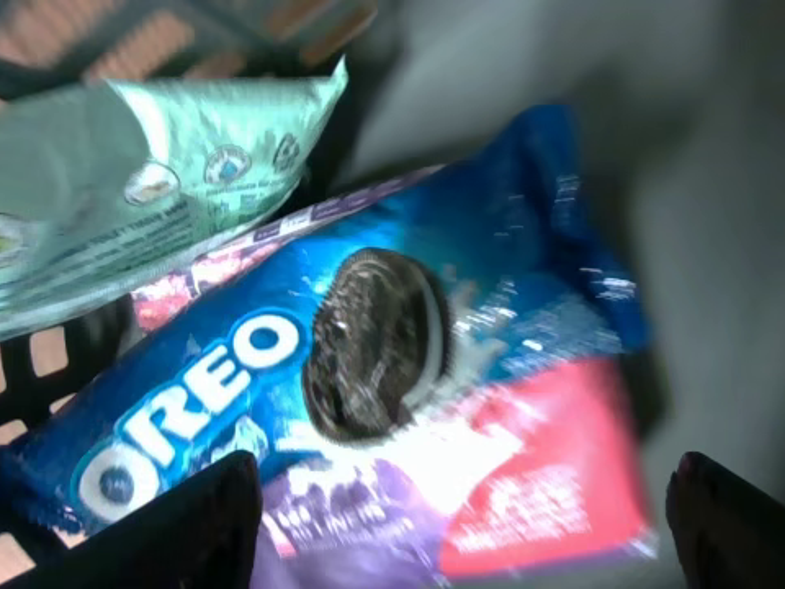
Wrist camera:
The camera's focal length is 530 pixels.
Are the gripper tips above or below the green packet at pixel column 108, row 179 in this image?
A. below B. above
A
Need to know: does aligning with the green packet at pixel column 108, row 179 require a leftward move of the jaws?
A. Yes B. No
A
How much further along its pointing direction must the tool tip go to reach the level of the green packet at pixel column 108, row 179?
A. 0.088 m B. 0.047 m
B
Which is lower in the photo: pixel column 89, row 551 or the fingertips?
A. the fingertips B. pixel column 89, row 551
B
